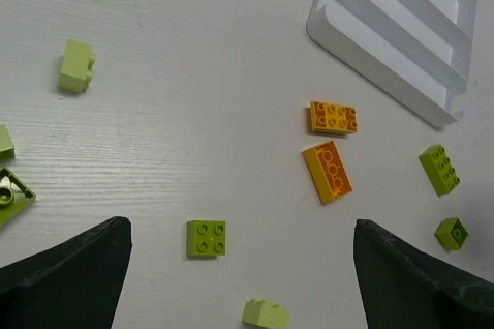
How far is the green lego at (x=1, y=196) away from the orange lego at (x=330, y=178)? Answer: 31.6 cm
Not the length, the width: how wide is the lime-green brick at (x=438, y=167)? Answer: Somewhere near 3.6 cm.
As seen in the photo, which lies farther from the camera: the green lego at (x=1, y=196) or the orange lego at (x=330, y=178)? Answer: The orange lego, by depth.
Compute the real length of the orange lego at (x=330, y=178). Answer: I'd put the orange lego at (x=330, y=178) at 6.3 cm.
how big is the lime-green brick at (x=438, y=167) lengthwise Answer: Looks like 6.9 cm.
